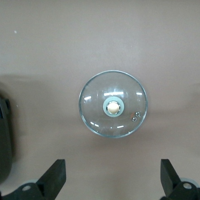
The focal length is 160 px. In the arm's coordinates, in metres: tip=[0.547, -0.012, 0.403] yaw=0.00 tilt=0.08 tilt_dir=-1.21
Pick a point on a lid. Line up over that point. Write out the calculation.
Lid: at (113, 103)
Spot straight below the gripper: (117, 101)
Error right in the image ≈ -0.013 m
Error up in the image ≈ -0.005 m
Image right, in the arm's axes = (cos(yaw), sin(yaw)) = (cos(0.00), sin(0.00)) = (1.000, 0.000)
Image up, in the arm's axes = (-sin(yaw), cos(yaw)) = (0.000, 1.000)
Move = error right * image right + error up * image up = -0.013 * (1.000, 0.000) + (-0.005) * (0.000, 1.000) = (-0.013, -0.005) m
Goal = tip + move = (0.547, -0.012) + (-0.013, -0.005) = (0.534, -0.017) m
Distance to move = sqrt((-0.013)^2 + (-0.005)^2) = 0.014 m
Lined up before moving (within 0.02 m)? 0.014 < 0.02, so yes
